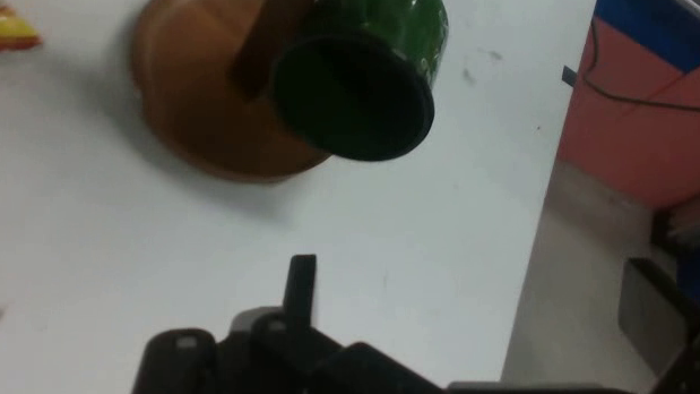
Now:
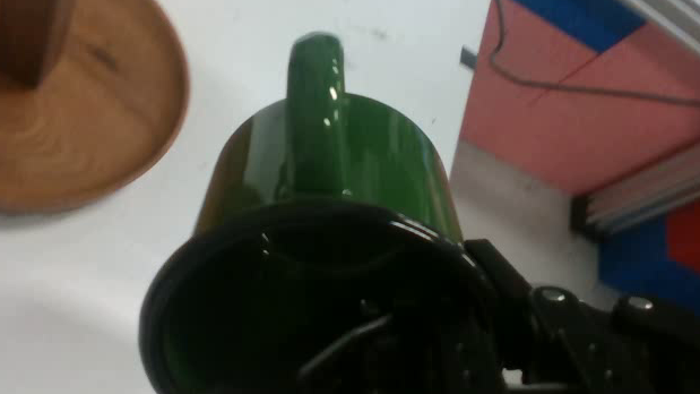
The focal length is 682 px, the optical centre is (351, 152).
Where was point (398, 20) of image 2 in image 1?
[511, 44]
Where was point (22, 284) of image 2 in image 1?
[248, 228]
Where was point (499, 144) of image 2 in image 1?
[584, 156]
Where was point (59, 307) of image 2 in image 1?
[272, 246]
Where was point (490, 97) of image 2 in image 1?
[577, 111]
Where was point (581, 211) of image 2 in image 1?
[662, 225]
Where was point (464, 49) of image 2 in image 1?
[565, 69]
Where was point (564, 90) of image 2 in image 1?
[651, 107]
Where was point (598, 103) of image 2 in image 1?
[684, 121]
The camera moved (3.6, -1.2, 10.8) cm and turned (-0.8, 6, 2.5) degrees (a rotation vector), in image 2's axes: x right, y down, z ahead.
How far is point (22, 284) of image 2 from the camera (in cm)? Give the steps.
Match in image 1: (248, 228)
Lens distortion: small
With the camera's turn undone = (248, 228) rotated by (0.8, -6, -2.5) degrees = (177, 226)
Shift in x = 177 - 22 = 155 px
Pixels from centre = 177 - 351 = -174 px
Depth = (focal length * move right - pixels from centre * move ahead) / shift = (682 * 3.6 - (-174) * 10.8) / 155 = (2455.2 - (-1879.2)) / 155 = 4334.4 / 155 = 28.0 cm
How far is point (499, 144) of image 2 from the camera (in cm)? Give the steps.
Match in image 1: (584, 156)
Lens distortion: small
With the camera's turn undone = (584, 156) rotated by (0.8, -6, -2.5) degrees = (507, 138)
Shift in x = 507 - 499 = 8 px, too small to triangulate
Depth by eye ≈ 123.2 cm
